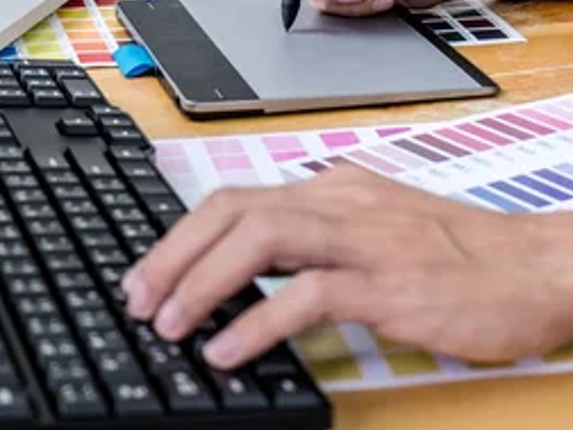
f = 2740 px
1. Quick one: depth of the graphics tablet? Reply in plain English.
The distance between the lens and the graphics tablet is 1.63 metres.
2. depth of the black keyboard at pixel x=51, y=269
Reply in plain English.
Along the camera's viewing axis, the black keyboard at pixel x=51, y=269 is 1.29 metres out.
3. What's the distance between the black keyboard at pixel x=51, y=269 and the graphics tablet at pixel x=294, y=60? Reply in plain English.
As the crow flies, the black keyboard at pixel x=51, y=269 to the graphics tablet at pixel x=294, y=60 is 0.37 metres.
